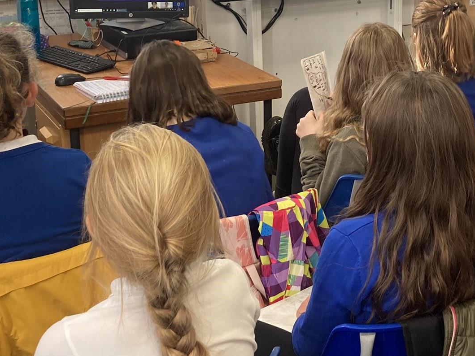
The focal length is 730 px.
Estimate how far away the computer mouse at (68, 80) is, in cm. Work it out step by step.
Edges: (54, 81), (84, 76)
Actual size: about 11.0 cm
Size in pixels = sqrt((84 - 54)^2 + (81 - 76)^2) = 30 px
Distance from the camera = focal length * actual size / size in pixels = 730 * 11.0 / 30 = 267.7 cm
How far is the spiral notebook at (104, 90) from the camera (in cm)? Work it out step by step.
Edges: (74, 87), (128, 82)
Actual size: about 18.7 cm
Size in pixels = sqrt((128 - 74)^2 + (87 - 82)^2) = 54 px
Distance from the camera = focal length * actual size / size in pixels = 730 * 18.7 / 54 = 252.8 cm
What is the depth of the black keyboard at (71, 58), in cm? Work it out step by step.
Edges: (39, 50), (113, 67)
Actual size: about 29.7 cm
Size in pixels = sqrt((113 - 39)^2 + (67 - 50)^2) = 76 px
Distance from the camera = focal length * actual size / size in pixels = 730 * 29.7 / 76 = 285.3 cm
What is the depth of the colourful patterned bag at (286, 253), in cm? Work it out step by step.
Edges: (290, 195), (290, 296)
Actual size: about 23.7 cm
Size in pixels = 296 - 195 = 101 px
Distance from the camera = focal length * actual size / size in pixels = 730 * 23.7 / 101 = 171.3 cm
